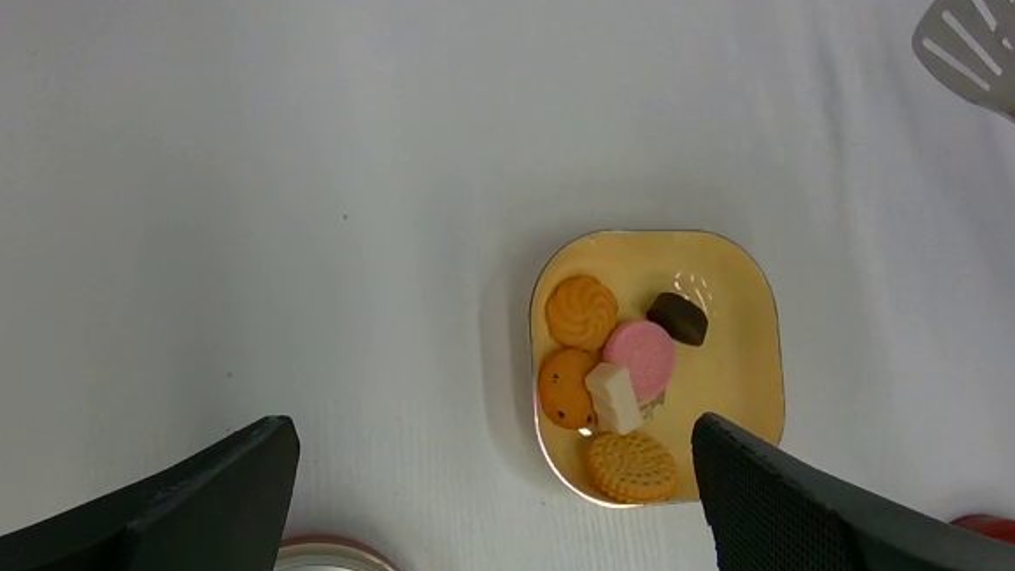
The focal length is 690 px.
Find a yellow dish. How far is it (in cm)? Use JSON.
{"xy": [730, 377], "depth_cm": 39.2}
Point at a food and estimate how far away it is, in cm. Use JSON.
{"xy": [633, 466], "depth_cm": 35.1}
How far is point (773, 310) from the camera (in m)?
0.375
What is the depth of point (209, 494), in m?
0.108
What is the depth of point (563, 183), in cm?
38.9
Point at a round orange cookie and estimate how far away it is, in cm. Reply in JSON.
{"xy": [582, 309], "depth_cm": 37.2}
